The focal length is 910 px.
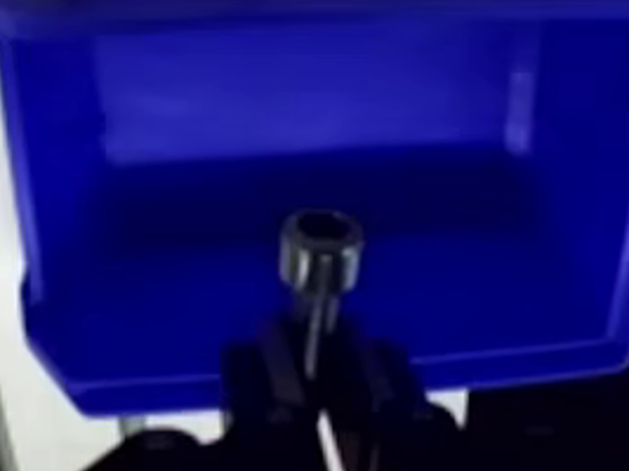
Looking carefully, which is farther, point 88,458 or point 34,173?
point 88,458

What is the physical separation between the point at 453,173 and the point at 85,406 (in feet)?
0.45

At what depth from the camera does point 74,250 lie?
0.26 meters

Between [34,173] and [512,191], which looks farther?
[512,191]

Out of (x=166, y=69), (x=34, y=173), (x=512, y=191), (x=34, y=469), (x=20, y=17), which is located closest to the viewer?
(x=20, y=17)

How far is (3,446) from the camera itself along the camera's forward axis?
317mm

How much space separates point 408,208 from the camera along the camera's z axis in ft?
0.94

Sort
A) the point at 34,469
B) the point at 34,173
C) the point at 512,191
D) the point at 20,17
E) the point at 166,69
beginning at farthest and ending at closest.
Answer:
the point at 34,469 > the point at 512,191 > the point at 166,69 > the point at 34,173 > the point at 20,17

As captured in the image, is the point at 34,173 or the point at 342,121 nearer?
the point at 34,173

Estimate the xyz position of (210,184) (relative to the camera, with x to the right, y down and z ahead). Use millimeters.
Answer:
(-32, -15, 275)

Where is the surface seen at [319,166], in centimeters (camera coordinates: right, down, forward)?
(0.2, -2.1, 28.0)

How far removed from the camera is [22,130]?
0.737ft

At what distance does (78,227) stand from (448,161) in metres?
0.12

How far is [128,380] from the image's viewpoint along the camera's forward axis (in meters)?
0.22

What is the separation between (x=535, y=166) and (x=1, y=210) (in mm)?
169

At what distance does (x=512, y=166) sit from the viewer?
0.29 metres

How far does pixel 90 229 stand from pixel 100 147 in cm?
2.5

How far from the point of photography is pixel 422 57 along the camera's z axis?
271mm

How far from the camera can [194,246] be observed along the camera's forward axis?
272mm

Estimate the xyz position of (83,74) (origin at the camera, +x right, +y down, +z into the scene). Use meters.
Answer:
(-0.065, -0.046, 0.248)

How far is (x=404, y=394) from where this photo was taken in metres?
0.15

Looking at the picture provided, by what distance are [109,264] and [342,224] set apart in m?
0.12

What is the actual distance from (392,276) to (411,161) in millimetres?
42
